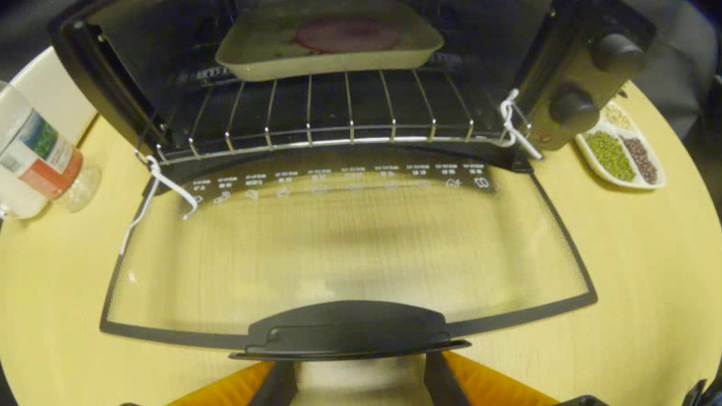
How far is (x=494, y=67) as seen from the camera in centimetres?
18.1

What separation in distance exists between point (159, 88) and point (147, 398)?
25.6cm

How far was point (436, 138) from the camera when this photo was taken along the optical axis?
0.190 meters

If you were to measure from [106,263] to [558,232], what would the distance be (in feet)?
1.236

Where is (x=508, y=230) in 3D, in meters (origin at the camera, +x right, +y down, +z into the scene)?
(0.108, 0.021, 0.195)

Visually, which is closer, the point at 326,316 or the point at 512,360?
the point at 326,316

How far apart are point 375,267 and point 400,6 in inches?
10.33

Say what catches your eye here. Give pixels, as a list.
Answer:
- wire rack [316, 111]
- black electric oven [592, 74]

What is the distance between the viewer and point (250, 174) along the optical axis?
0.212m

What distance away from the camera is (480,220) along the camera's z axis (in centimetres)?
19.8

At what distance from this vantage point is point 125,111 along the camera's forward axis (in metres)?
0.135

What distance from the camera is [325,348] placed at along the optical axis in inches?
4.16

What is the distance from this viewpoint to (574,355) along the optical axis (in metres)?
0.147

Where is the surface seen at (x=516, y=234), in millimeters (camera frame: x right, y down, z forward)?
(115, 24, 193)

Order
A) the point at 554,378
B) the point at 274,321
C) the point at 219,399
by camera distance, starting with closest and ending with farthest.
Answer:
1. the point at 219,399
2. the point at 274,321
3. the point at 554,378

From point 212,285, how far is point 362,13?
0.931 feet

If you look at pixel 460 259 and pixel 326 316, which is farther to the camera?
pixel 460 259

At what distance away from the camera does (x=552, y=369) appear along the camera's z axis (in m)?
0.143
